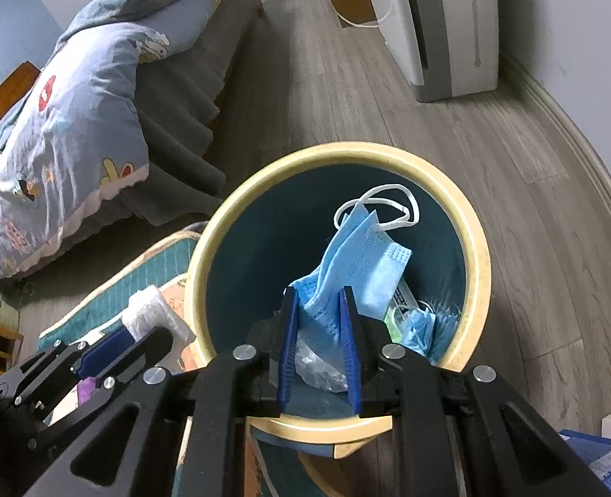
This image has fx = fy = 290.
### Please tell me the depth of the surface at <247, 81> as seen from the camera. [centimetres]
98.4 centimetres

### What's the range from the camera to the surface at <160, 177>? [centimetres]
48.8 centimetres

### How far back from the lens is the surface at <566, 175>? [centimetres]
39.8 centimetres

### please estimate depth for the surface at <223, 130>
[centimetres]
86.1 centimetres

